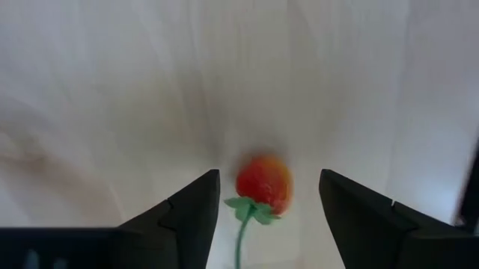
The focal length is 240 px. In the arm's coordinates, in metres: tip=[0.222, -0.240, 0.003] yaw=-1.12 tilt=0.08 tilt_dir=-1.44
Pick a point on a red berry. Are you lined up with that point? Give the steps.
Red berry: pixel (263, 183)
Going straight down, the gripper lands at: (264, 179)
Error right in the picture: about 0.000 m
Error up in the picture: about -0.001 m
Picture right, in the arm's axes = (cos(yaw), sin(yaw)) = (cos(-1.12), sin(-1.12)) = (0.436, -0.900)
Picture up, in the arm's axes = (-sin(yaw), cos(yaw)) = (0.900, 0.436)
Move = error right * picture right + error up * picture up = 0.000 * (0.436, -0.900) + (-0.001) * (0.900, 0.436) = (-0.001, 0.000) m
Goal = tip + move = (0.222, -0.240) + (-0.001, 0.000) = (0.221, -0.240) m
Distance to move = sqrt((-0.001)^2 + 0.000^2) = 0.001 m
Lined up (within 0.02 m)? 0.001 < 0.02, so yes
